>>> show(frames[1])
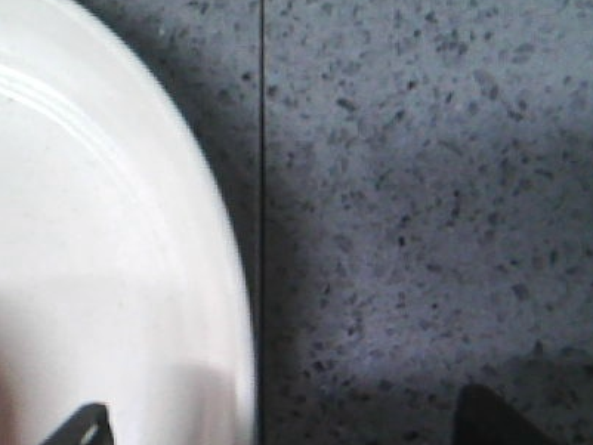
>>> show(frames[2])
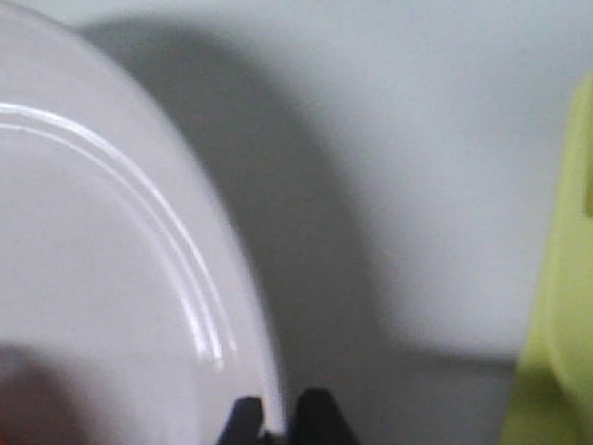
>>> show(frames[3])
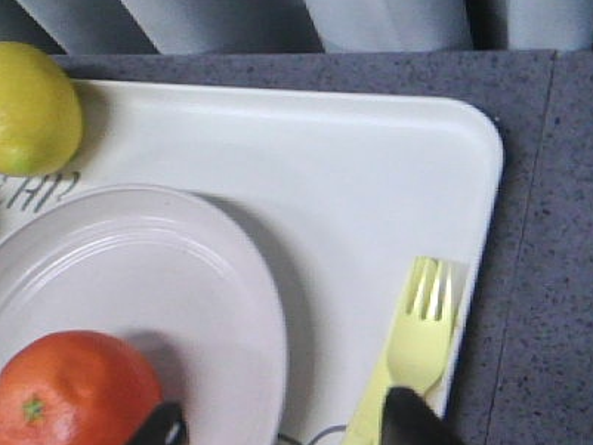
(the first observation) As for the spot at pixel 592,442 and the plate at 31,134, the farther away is the plate at 31,134.
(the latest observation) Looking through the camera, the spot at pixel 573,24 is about 13 in away.
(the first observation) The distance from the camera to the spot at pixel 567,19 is 6 in.
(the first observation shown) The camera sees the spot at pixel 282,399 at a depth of 6 in.
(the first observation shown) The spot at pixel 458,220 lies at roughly 6 in from the camera.
